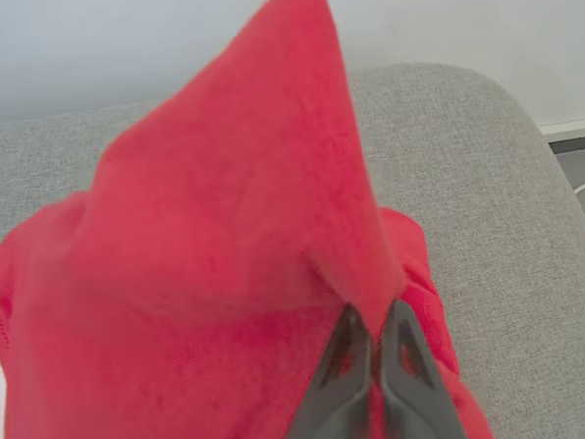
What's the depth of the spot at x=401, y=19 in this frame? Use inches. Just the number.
16.7
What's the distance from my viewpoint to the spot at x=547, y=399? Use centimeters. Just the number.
23.7
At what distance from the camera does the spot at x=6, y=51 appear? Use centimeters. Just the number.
41.9
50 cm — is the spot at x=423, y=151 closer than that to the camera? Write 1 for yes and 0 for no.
1
